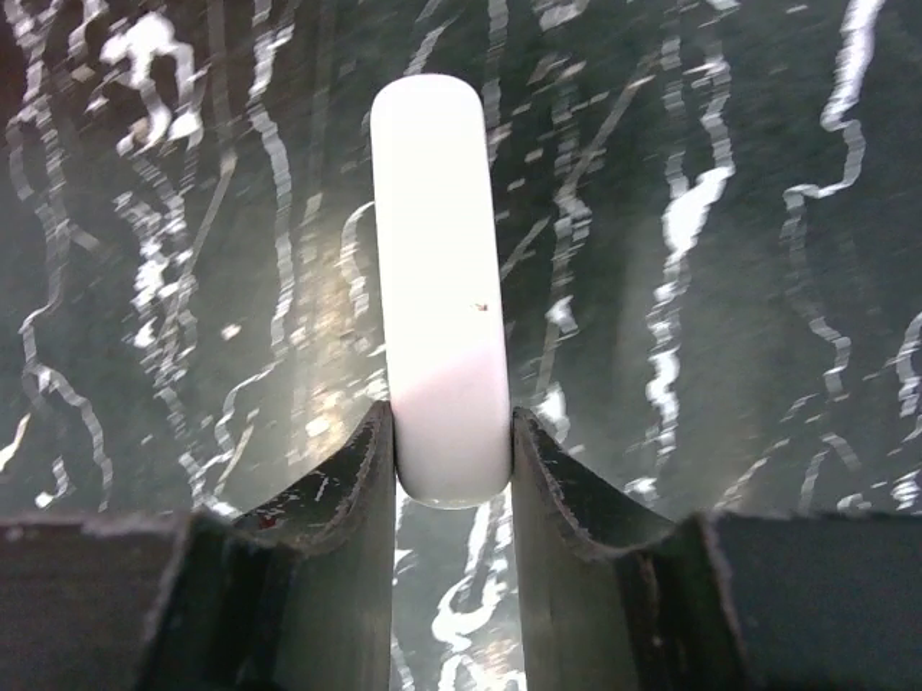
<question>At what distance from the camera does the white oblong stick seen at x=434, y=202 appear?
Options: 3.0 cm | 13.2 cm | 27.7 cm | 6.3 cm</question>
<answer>13.2 cm</answer>
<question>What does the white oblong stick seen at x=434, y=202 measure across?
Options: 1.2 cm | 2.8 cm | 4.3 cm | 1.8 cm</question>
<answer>2.8 cm</answer>
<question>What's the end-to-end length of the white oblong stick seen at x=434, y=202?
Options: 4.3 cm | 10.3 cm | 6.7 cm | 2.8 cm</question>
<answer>10.3 cm</answer>
